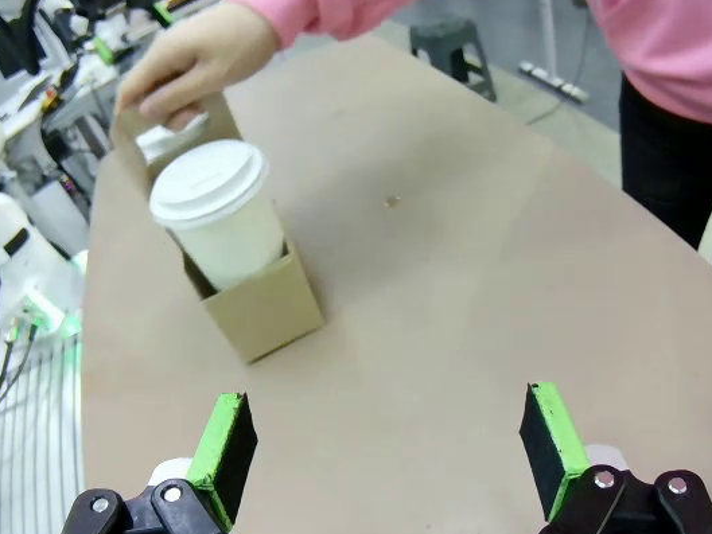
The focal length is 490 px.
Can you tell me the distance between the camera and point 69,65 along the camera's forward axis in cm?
237.3

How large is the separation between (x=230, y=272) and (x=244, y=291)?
0.02 m

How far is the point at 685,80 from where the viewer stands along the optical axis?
396 mm

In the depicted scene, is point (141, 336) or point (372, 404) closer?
point (372, 404)

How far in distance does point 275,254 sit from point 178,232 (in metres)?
0.08

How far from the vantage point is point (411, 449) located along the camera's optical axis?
338mm

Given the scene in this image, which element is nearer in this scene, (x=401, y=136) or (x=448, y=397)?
(x=448, y=397)

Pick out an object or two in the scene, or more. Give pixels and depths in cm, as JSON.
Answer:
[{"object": "cup", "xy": [218, 215], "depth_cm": 32.3}, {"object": "carrier", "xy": [267, 319], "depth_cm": 40.5}]

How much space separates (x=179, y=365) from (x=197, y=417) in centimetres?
7.0

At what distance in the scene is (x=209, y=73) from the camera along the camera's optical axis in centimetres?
32.6

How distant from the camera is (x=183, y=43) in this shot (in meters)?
0.32

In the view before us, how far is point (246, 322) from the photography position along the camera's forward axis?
1.308 feet

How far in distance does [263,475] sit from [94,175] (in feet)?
7.28

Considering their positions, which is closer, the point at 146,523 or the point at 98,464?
the point at 146,523

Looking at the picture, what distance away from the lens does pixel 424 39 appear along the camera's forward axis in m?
2.14

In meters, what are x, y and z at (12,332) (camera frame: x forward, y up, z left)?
(0.719, -0.115, 0.611)

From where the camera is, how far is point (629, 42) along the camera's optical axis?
42.8 cm

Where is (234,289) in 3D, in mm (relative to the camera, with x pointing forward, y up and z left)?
(374, -18, 94)
